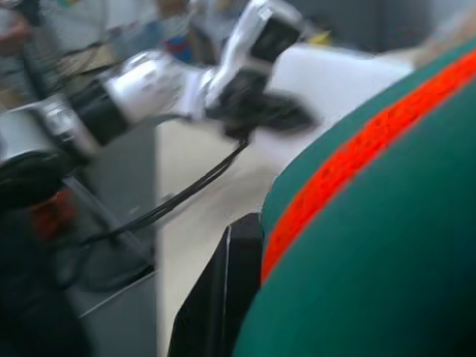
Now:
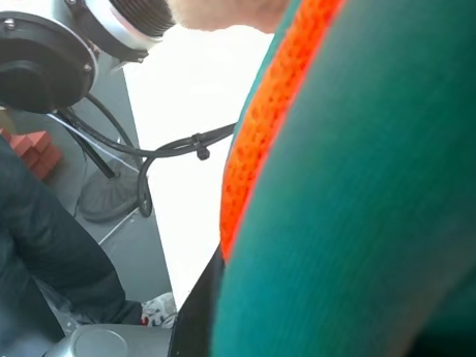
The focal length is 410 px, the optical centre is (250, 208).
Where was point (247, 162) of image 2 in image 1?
moved
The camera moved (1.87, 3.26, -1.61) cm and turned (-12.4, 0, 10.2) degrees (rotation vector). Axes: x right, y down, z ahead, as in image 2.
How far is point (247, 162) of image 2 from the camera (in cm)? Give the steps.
In image 1: it moved, so can't triangulate
Depth ~ 6.2 cm
